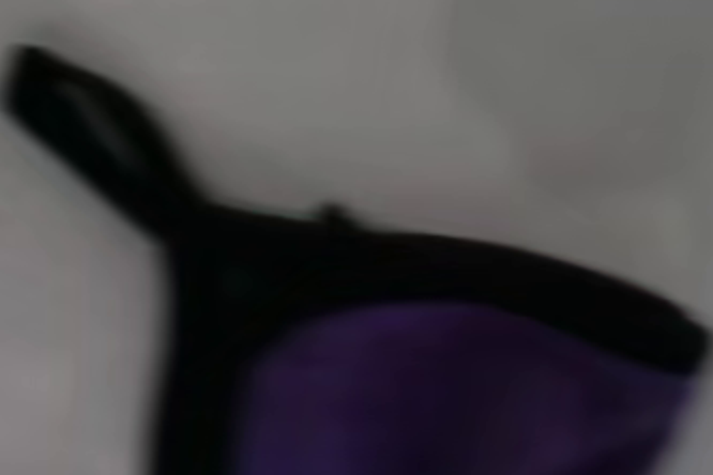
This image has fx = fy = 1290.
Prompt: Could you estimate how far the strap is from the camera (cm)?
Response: 27 cm

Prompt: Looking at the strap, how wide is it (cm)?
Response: 2 cm

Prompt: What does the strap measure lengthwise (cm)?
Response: 5 cm

